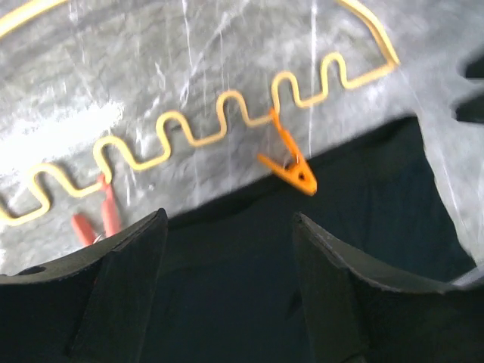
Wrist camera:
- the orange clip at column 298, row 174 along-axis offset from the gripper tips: 9cm
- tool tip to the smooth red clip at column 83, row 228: 14cm
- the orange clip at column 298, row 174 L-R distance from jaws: right: 5cm
